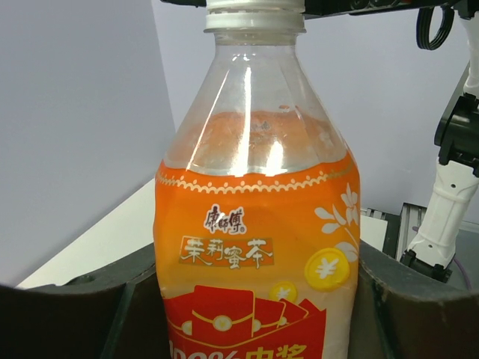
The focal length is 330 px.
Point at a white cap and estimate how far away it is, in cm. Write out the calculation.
Pixel: (224, 16)
Edges: (206, 16), (302, 16)
Size in pixels = 302 − 206 = 96 px
Real size ≈ 2.7 cm
Depth = focal length × real size ÷ size in pixels = 330 × 2.7 ÷ 96 = 9.3 cm
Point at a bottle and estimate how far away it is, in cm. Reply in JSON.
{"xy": [257, 228], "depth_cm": 7.8}
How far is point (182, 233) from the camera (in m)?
0.08
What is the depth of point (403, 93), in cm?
74.2
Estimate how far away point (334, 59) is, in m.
0.76
